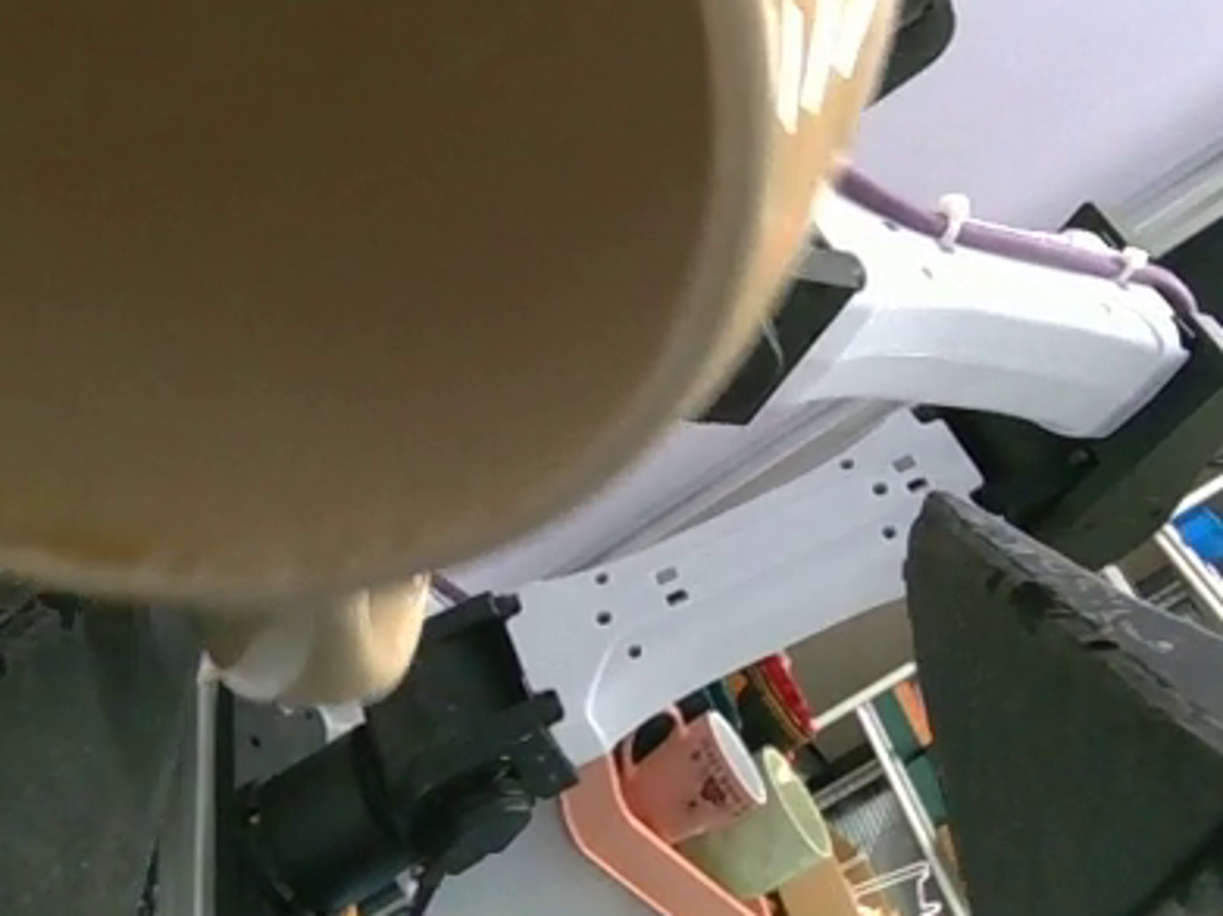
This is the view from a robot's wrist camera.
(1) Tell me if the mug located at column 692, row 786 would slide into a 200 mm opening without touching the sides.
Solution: Yes
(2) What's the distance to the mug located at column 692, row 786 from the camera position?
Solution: 888 mm
